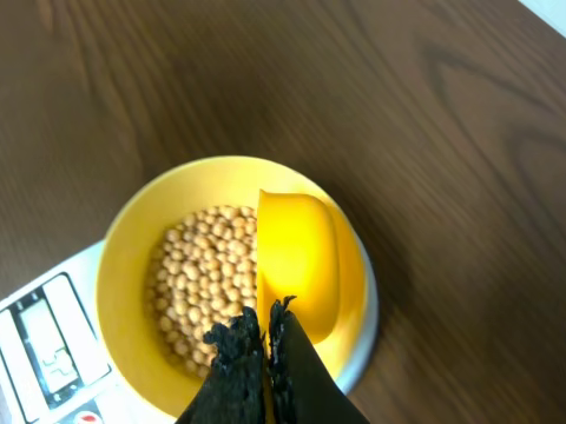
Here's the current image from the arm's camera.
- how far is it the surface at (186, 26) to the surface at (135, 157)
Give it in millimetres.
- 128 millimetres
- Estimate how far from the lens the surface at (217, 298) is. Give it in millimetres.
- 198 millimetres
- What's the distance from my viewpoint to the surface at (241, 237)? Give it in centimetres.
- 20.8 centimetres
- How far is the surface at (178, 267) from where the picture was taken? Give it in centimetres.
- 19.9 centimetres
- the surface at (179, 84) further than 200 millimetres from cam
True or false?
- true
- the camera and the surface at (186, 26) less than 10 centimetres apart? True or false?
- false
